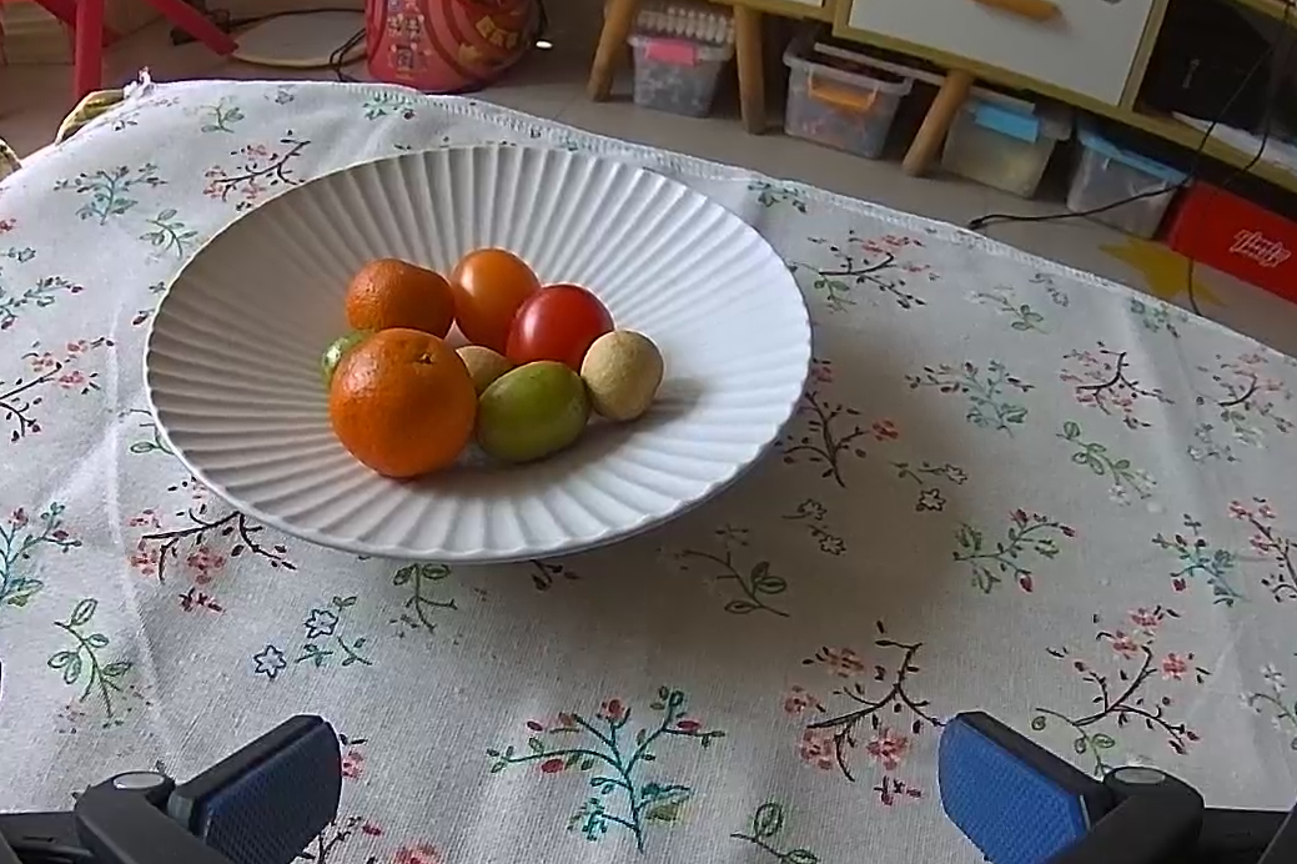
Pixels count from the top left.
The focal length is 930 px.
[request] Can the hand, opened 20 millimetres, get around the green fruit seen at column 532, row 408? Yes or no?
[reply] no
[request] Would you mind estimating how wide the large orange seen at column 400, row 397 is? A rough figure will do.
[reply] 40 millimetres
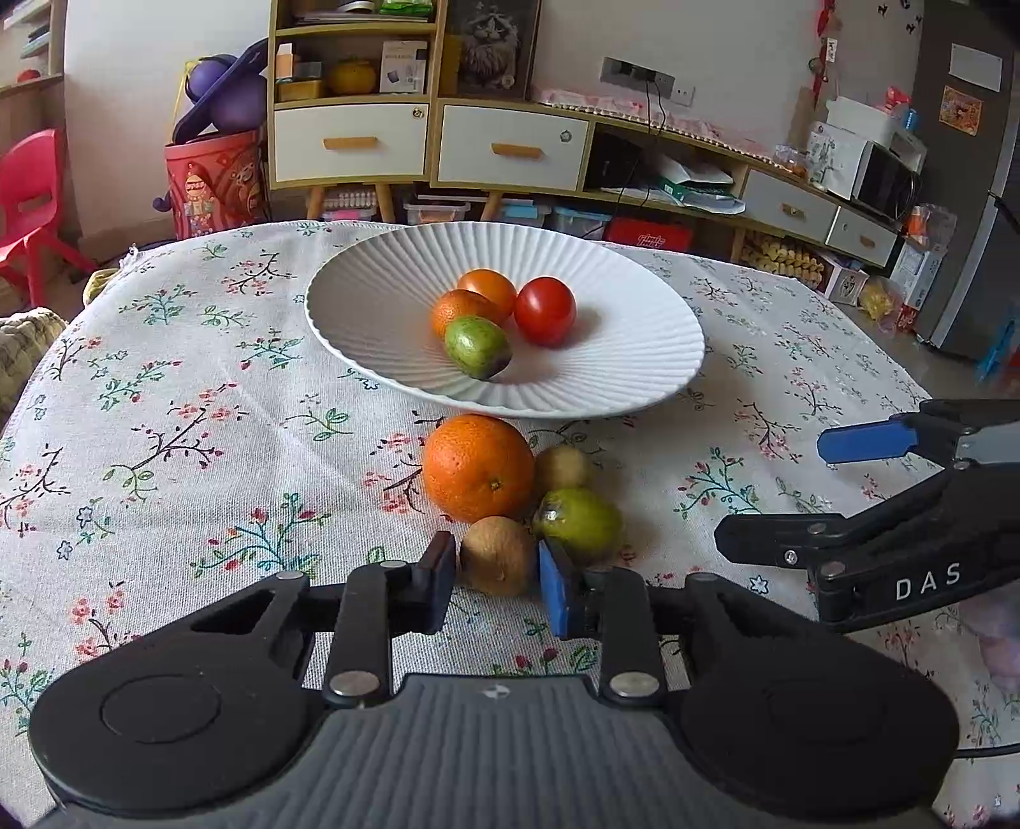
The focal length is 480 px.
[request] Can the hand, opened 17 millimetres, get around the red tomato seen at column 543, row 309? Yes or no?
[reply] no
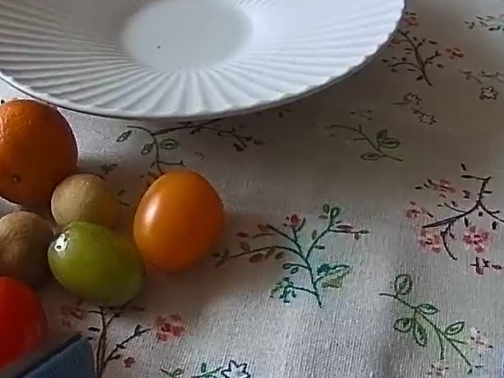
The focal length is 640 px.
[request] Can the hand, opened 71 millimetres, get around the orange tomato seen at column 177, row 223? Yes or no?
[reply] yes
